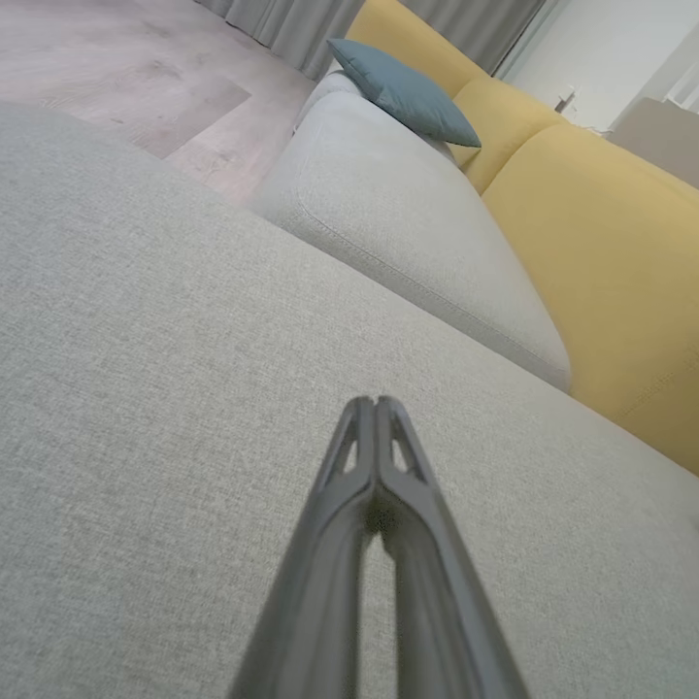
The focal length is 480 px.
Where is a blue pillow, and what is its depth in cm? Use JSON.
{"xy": [395, 85], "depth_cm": 154.5}
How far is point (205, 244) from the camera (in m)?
0.33
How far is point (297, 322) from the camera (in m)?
0.32
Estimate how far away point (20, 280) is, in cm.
22.3
